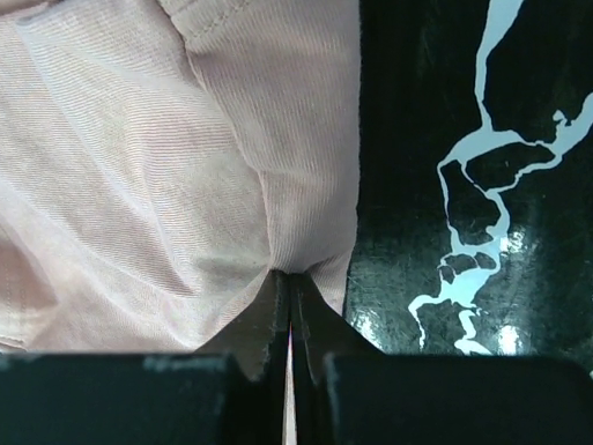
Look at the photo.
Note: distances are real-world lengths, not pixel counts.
The straight-line distance between the spot at pixel (327, 209) and the spot at pixel (265, 345) is 0.047 m.
Looking through the camera, the spot at pixel (327, 209) is about 0.120 m away.
The direct distance between the spot at pixel (127, 79) and the spot at pixel (393, 80) works out to 0.068 m.
The nearer to the camera, of the spot at pixel (127, 79) and the spot at pixel (265, 345), is the spot at pixel (265, 345).
Along the camera's viewing axis, the spot at pixel (393, 80) is 0.109 m out.
The distance from the camera to the spot at pixel (178, 66) comes out to 0.108 m.
